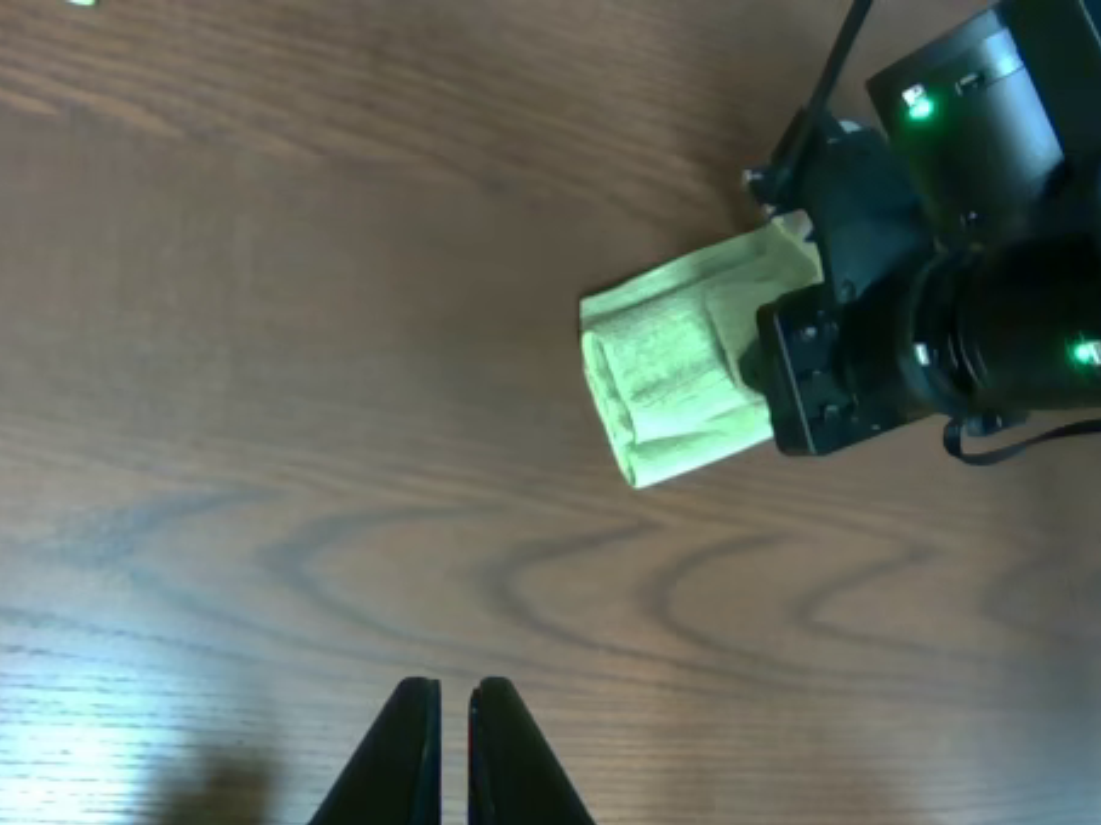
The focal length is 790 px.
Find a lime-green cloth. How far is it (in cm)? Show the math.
Position in the image: (672, 323)
Edge pixels: (679, 261), (751, 444)
Apparent size = sqrt((751 - 679)^2 + (444 - 261)^2) = 197 px
Real size ≈ 11.6 cm
Distance from the camera = focal length * real size / apparent size = 790 * 11.6 / 197 = 46.5 cm
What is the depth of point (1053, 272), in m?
0.224
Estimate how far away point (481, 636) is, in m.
0.428
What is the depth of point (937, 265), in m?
0.270
